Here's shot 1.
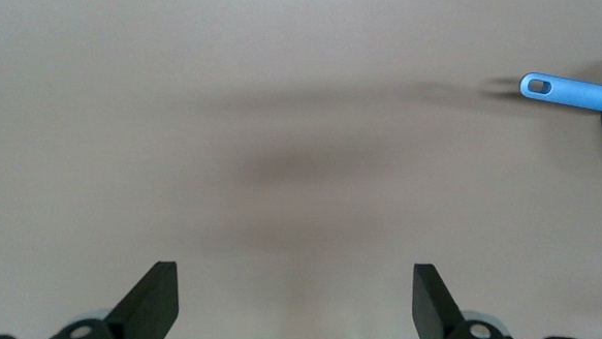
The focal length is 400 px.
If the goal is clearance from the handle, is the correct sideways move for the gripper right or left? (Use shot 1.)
left
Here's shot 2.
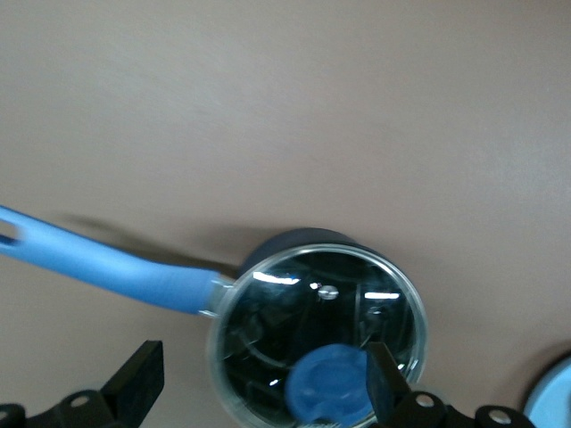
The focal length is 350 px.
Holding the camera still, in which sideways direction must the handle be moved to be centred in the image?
right
